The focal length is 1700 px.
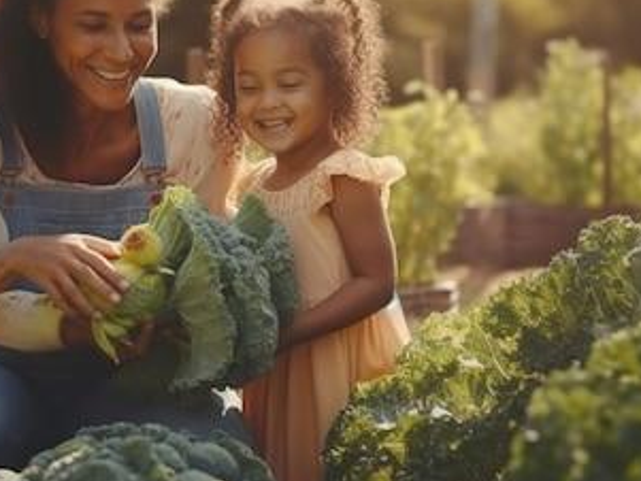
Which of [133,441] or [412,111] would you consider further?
[412,111]

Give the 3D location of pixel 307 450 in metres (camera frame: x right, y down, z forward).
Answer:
(-0.03, 0.54, 4.38)

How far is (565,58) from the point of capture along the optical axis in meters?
11.7

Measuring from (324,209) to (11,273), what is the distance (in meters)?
0.86

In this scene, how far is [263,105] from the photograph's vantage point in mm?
4345

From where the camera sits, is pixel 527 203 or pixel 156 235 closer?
pixel 156 235

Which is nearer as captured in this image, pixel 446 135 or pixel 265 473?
pixel 265 473

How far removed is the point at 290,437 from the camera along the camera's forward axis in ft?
14.4

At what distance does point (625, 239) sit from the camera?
12.9 ft

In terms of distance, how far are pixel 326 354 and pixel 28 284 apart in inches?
31.5

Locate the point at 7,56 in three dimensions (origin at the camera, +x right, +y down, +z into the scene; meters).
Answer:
(-0.82, -0.48, 4.43)

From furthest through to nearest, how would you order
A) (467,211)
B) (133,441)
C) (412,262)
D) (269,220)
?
(467,211), (412,262), (269,220), (133,441)

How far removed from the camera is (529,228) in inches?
458

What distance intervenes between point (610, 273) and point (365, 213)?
0.72 metres

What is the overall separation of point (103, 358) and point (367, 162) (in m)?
0.86

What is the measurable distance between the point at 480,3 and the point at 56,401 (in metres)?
15.7

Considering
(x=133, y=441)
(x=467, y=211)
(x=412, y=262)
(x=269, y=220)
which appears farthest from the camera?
(x=467, y=211)

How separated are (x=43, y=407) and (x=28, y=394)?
0.09m

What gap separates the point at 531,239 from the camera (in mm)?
11600

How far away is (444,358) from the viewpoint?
389 cm

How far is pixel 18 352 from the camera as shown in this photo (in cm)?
435

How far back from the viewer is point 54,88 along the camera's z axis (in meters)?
4.47

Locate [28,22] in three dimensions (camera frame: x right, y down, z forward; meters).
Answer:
(-0.77, -0.57, 4.43)
